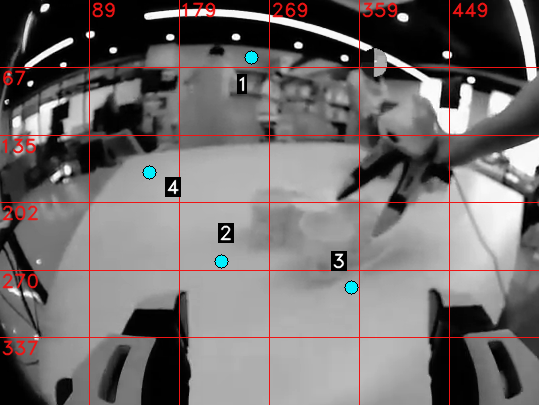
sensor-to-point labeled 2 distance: 12.7 in
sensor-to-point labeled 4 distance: 27.3 in
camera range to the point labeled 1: 166.7 in
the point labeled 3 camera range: 10.8 in
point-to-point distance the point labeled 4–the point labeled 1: 191.4 in
